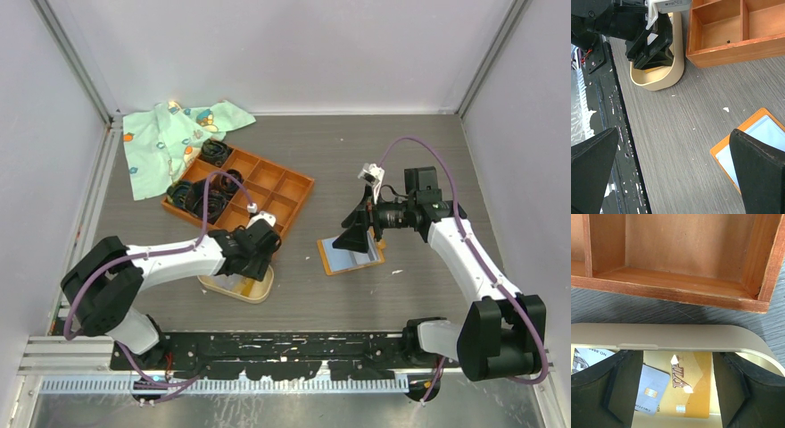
**Question:** Find the left/right offset of the grid tray at (679, 289) relative to the tips of the gripper.
**Answer:** 0.2 centimeters to the right

**Question:** Please say if the credit cards at (694, 385) is on the left or right of the tool.
**Answer:** right

**Question:** Q: lateral offset of the card holder at (669, 336) from the end effector's fingertips.
**Answer:** 0.4 centimeters to the left

